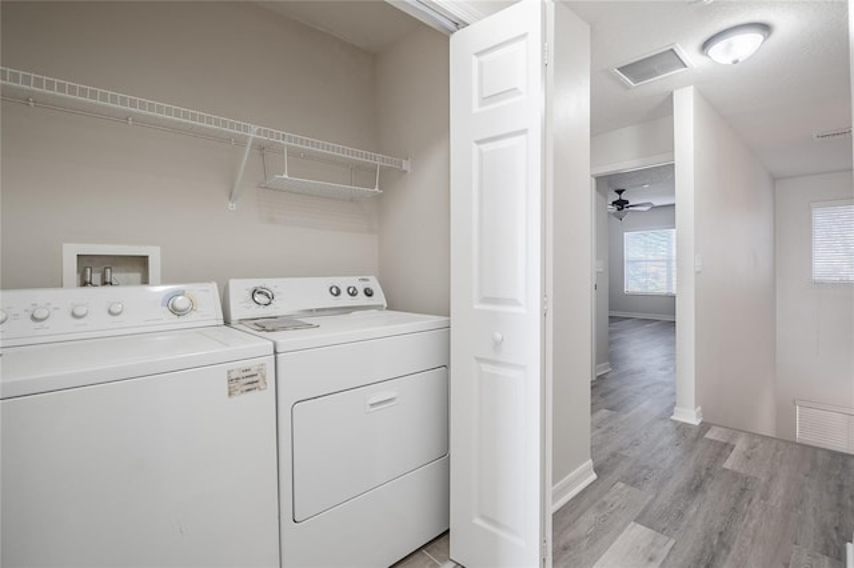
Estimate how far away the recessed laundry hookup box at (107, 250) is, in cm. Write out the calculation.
Edges: (62, 265), (161, 265)
Real span ≈ 38.9 cm
Span in the image = 161 − 62 = 99 px
Focal length ≈ 400 px
Depth = focal length × real span ÷ span in the image = 400 × 38.9 ÷ 99 = 157.2 cm
